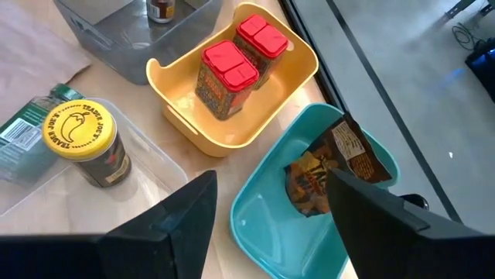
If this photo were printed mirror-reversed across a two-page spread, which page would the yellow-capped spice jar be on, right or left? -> Right.
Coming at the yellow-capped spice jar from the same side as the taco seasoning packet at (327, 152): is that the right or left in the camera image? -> Right.
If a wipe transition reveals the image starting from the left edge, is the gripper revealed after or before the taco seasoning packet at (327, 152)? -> Before.
